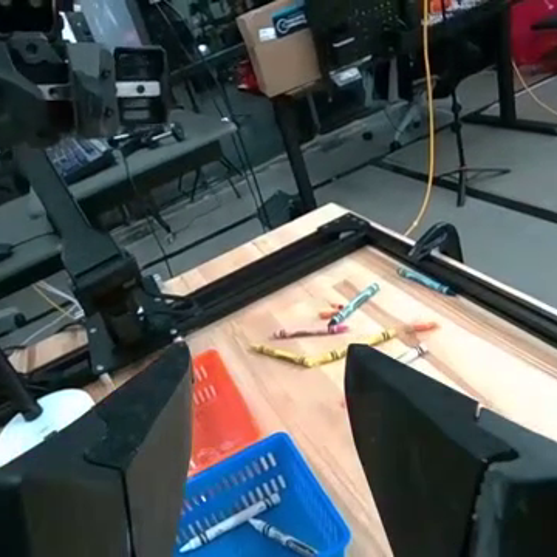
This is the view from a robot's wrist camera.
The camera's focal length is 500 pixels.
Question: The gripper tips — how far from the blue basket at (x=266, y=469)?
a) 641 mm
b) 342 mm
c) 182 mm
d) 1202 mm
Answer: b

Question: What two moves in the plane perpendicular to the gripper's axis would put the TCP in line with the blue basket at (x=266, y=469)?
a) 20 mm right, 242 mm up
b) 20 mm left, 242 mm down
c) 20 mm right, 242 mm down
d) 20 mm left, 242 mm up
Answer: c

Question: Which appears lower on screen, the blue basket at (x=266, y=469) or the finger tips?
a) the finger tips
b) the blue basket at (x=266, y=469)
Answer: b

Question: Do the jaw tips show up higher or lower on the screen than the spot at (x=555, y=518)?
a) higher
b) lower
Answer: a

